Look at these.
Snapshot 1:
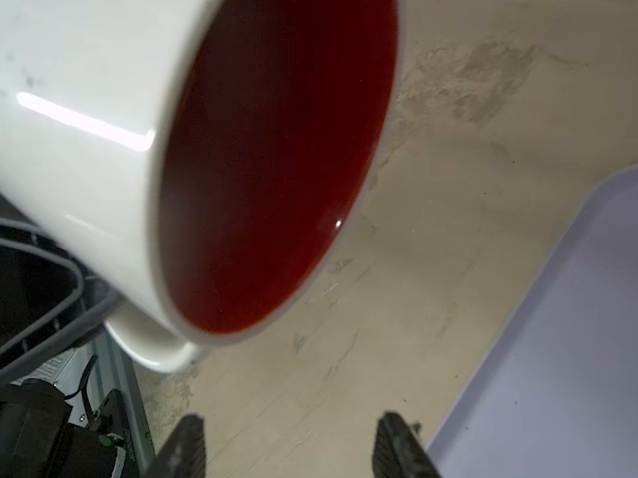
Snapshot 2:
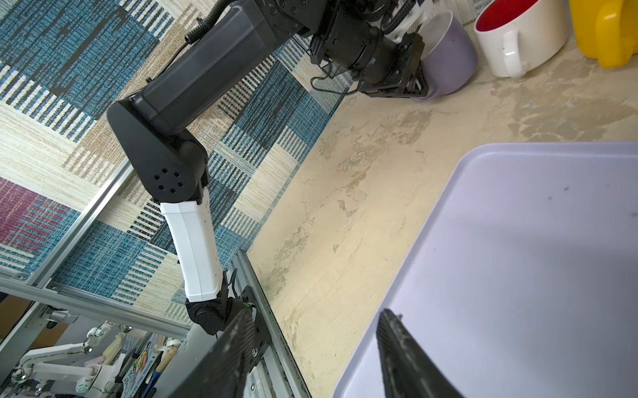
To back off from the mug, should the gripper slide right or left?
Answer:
left
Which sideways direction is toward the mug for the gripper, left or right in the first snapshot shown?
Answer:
left
